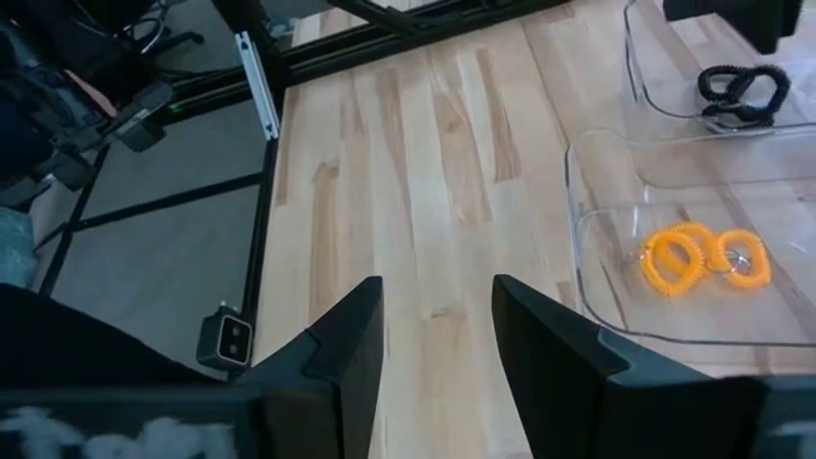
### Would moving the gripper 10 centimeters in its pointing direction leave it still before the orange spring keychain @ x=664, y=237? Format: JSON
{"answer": true}

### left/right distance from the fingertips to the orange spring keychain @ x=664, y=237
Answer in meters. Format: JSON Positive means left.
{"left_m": -0.216}

